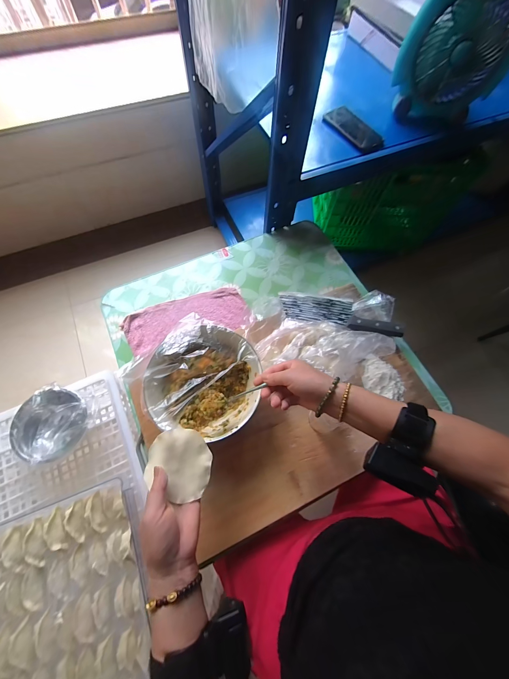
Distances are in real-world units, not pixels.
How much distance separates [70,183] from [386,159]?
4.340ft

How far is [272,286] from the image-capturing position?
642mm

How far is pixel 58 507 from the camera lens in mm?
513

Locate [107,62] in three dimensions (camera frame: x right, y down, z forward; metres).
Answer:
(-0.607, -1.147, 1.080)

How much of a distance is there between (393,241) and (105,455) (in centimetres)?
128.3

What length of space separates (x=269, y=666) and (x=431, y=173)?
1.24m

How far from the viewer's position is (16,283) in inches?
49.83

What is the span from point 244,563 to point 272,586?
74 mm

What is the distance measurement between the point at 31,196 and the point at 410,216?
64.66 inches

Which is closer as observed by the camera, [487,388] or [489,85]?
[489,85]

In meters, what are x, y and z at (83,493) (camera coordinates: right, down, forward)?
(-0.350, 0.315, 0.535)

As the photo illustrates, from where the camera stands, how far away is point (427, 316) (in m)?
1.24

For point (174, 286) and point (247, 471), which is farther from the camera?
point (174, 286)

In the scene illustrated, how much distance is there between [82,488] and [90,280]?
3.218ft

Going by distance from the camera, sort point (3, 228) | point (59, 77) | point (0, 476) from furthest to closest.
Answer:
point (3, 228)
point (59, 77)
point (0, 476)

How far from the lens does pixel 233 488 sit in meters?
0.46

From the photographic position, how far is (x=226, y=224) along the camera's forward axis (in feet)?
4.03

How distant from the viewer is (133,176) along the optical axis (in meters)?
1.26

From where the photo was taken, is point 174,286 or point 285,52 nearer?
point 285,52

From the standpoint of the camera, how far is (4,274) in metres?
1.22

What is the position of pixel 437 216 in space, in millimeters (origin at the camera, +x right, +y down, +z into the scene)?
(744, -498, 1060)

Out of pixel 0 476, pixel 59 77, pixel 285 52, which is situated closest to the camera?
pixel 285 52

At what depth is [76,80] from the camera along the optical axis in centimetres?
103.5
